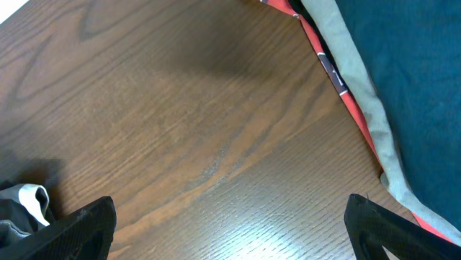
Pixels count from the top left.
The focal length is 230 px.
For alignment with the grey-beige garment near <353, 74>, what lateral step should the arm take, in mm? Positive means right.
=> 113
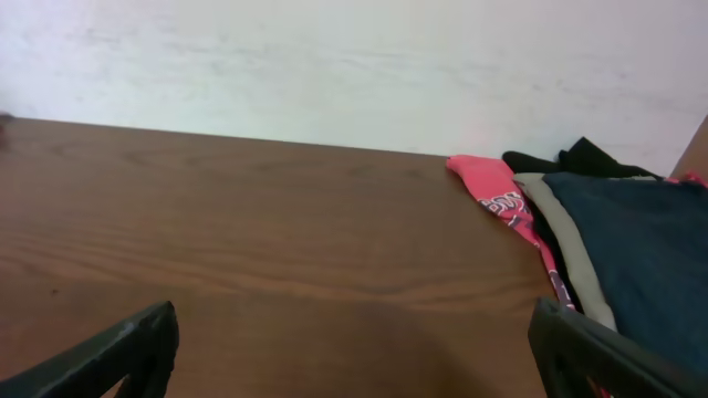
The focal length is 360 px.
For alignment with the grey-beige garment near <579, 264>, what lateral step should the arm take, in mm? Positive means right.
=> 211
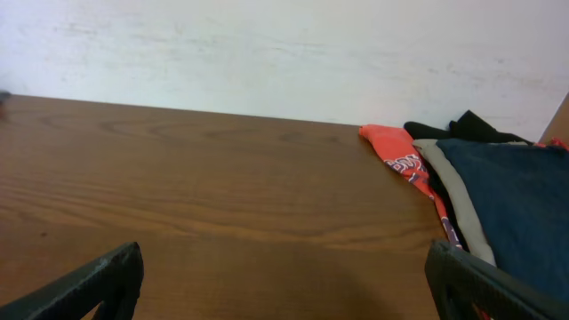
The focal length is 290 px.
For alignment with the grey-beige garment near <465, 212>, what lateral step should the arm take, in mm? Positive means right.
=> 211
